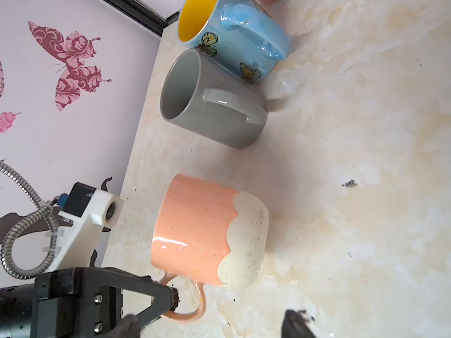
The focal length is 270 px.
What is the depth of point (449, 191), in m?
0.194
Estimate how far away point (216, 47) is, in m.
0.309
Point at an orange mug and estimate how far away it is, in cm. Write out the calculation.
Pixel: (209, 236)
Edges: (152, 240), (259, 268)
Apparent span = √((259 − 152)² + (268 − 240)²) = 111 px
Physical span ≈ 8.8 cm
Depth = focal length × physical span ÷ apparent span = 270 × 8.8 ÷ 111 = 21.4 cm
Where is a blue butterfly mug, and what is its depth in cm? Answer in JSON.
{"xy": [225, 24], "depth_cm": 28.4}
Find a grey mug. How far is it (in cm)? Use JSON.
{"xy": [209, 103], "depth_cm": 28.5}
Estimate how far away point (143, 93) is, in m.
0.733
